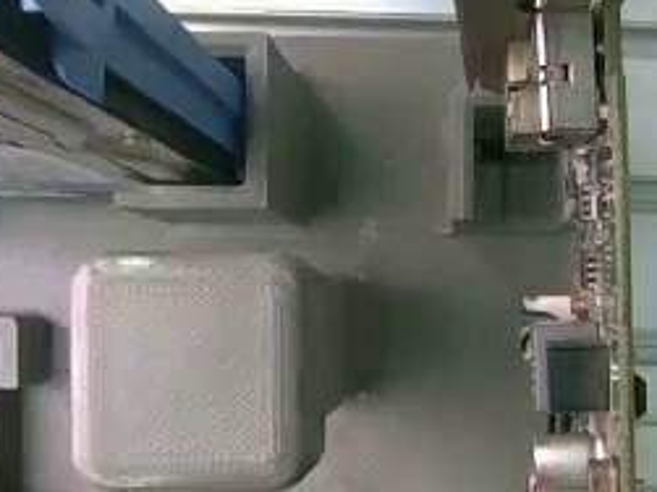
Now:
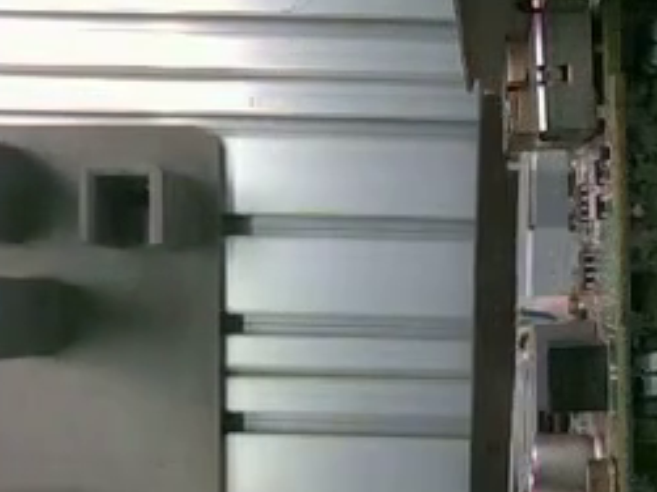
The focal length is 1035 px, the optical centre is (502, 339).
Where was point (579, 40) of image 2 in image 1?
moved
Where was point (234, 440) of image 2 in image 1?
out of view
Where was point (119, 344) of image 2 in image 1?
[449, 380]
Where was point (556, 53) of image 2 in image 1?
moved
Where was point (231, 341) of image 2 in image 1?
hidden
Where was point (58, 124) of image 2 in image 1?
[349, 38]
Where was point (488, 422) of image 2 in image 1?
out of view
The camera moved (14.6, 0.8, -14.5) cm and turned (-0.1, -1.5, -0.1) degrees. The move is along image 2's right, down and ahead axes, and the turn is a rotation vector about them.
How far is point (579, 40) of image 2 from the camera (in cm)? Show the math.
Match in image 1: it moved, so can't triangulate
Depth ≈ 12.8 cm
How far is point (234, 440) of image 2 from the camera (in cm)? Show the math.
Match in image 1: out of view, so can't triangulate
Depth ≈ 41.5 cm
